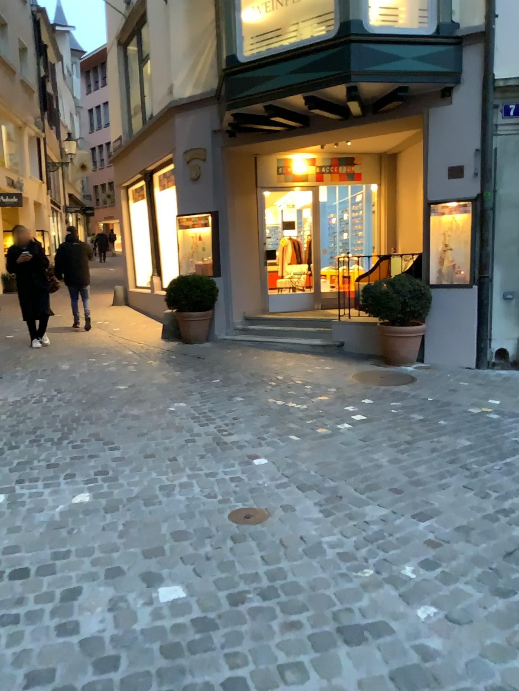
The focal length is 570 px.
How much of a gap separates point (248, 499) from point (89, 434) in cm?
162

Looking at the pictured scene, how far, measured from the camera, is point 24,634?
196cm

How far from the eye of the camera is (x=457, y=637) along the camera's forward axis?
6.36ft

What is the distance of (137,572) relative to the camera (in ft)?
7.72

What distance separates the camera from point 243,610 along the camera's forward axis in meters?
2.11

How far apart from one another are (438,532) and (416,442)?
1.32 meters

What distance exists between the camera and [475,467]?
3.50 m

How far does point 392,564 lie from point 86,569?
1.28 metres

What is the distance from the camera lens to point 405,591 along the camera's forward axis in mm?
2213

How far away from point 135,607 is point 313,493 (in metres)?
1.29

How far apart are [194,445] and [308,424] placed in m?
0.96

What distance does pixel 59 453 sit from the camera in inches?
148

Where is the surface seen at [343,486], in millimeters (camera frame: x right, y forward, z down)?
(487, 3250, 849)

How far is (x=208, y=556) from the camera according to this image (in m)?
2.49

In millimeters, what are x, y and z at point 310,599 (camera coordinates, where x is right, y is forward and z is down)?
(200, 2166, 999)

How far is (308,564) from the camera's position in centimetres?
242

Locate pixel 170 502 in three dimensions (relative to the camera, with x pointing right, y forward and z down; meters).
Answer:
(-0.47, 3.03, 0.88)
